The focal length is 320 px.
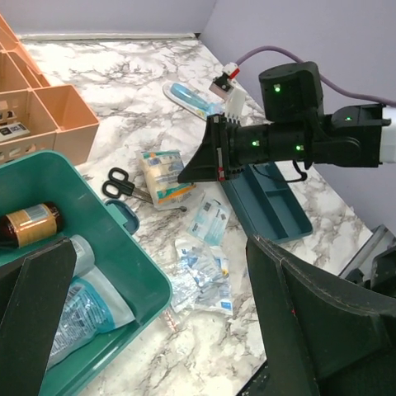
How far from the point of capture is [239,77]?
37.44 inches

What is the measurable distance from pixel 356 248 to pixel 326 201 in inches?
4.85

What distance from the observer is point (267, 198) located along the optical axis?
0.648 m

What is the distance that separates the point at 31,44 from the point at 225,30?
1.805 ft

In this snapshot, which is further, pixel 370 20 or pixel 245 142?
pixel 370 20

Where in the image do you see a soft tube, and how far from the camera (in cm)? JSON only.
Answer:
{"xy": [86, 305], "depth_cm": 36.8}

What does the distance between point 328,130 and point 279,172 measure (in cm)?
31.5

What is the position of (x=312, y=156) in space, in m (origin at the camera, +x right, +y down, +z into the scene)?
(0.148, -0.053, 0.427)

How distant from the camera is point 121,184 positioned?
0.519 m

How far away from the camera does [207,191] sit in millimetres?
611

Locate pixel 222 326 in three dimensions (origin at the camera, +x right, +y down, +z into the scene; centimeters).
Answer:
(3.5, 18.7, 47.2)

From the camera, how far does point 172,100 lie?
28.40 inches

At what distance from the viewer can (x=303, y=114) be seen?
402mm

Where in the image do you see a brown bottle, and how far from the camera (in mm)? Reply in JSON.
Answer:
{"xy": [20, 226], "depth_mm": 363}

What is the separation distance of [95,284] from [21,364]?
0.320 m

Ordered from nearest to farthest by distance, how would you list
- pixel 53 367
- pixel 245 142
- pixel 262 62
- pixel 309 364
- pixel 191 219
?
pixel 309 364 → pixel 53 367 → pixel 245 142 → pixel 191 219 → pixel 262 62

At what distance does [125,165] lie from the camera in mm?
552

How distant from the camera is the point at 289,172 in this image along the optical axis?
2.553 ft

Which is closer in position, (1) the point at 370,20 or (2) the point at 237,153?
(2) the point at 237,153
